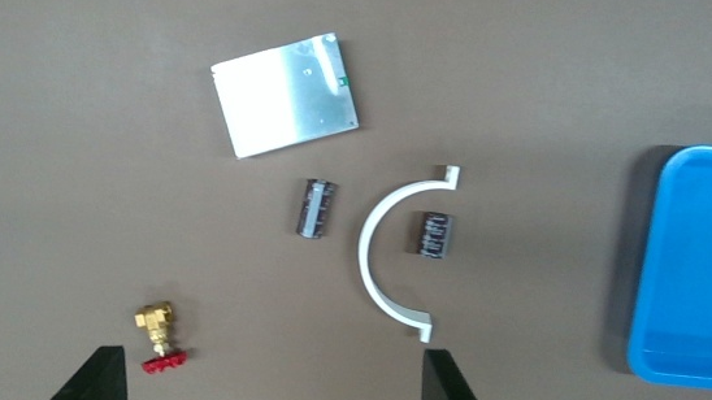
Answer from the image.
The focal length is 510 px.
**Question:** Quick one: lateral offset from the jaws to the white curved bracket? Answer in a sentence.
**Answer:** I need to move sideways to line up with the white curved bracket, and the move is 0.136 m right.

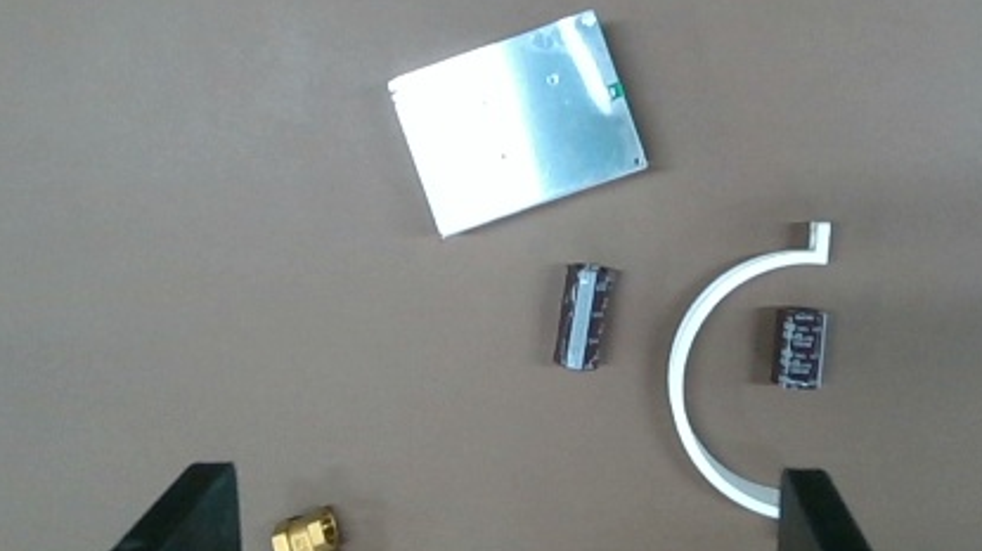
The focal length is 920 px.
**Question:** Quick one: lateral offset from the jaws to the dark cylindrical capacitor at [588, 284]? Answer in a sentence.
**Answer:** I need to move sideways to line up with the dark cylindrical capacitor at [588, 284], and the move is 0.023 m right.

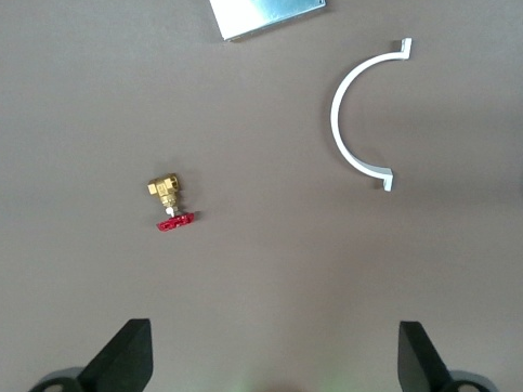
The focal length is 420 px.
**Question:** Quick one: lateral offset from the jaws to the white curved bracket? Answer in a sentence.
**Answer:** I need to move sideways to line up with the white curved bracket, and the move is 0.114 m right.

